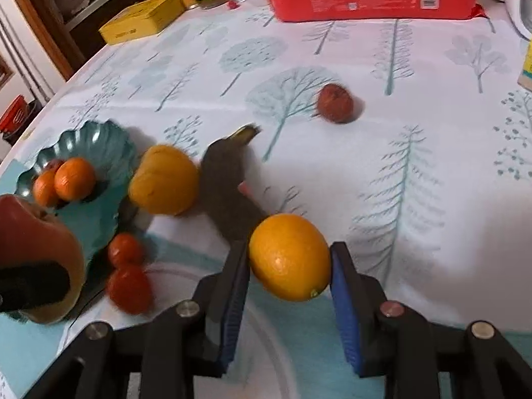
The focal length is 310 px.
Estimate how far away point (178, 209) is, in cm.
21.5
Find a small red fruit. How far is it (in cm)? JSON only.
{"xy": [128, 284], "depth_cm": 17.6}
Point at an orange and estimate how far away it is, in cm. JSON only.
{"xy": [75, 179], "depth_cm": 24.2}
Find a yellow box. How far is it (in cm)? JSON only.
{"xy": [145, 19], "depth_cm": 49.2}
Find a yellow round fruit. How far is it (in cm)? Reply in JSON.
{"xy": [288, 251], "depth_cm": 10.7}
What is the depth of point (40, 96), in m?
1.151
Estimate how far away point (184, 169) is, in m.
0.211
